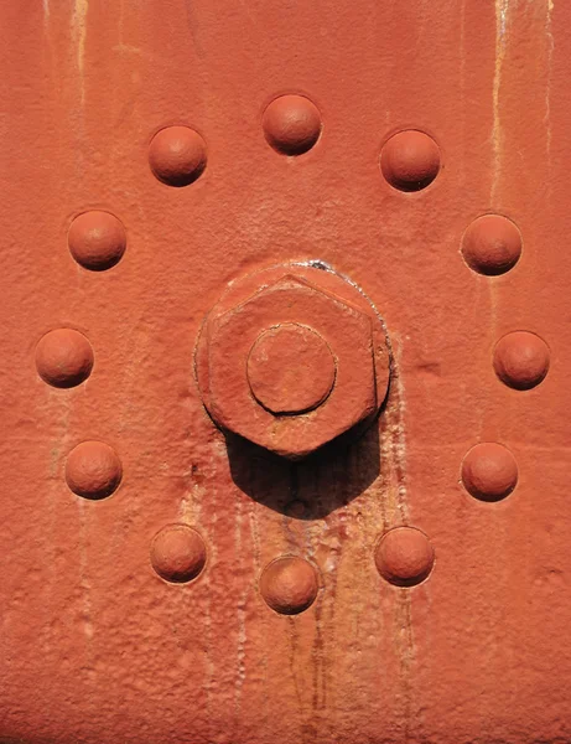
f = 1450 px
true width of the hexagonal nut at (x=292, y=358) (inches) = 4
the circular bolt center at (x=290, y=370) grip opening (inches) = 2
